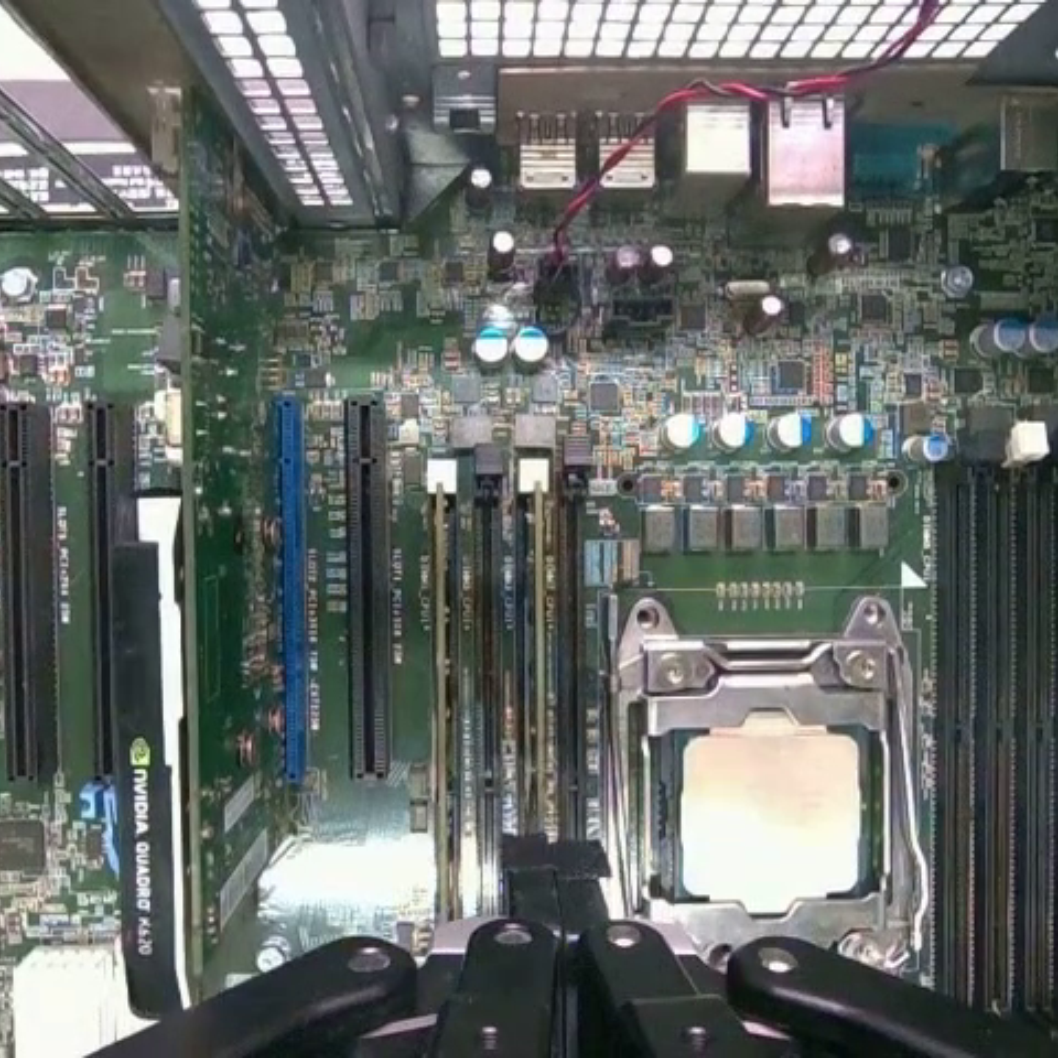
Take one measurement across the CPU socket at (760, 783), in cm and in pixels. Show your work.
Physical size ≈ 7.6 cm
Opposite edges: (607, 783), (915, 783)
Size in pixels = 915 - 607 = 308 px
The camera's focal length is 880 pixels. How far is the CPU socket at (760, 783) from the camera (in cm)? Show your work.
Depth = focal length × physical size / size in pixels = 880 × 7.6 / 308 = 21.7 cm
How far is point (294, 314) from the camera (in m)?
0.21
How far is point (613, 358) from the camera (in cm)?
21.3
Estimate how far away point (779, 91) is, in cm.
17.3
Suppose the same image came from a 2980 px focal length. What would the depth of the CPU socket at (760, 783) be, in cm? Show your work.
Depth = focal length × physical size / size in pixels = 2980 × 7.6 / 308 = 73.5 cm
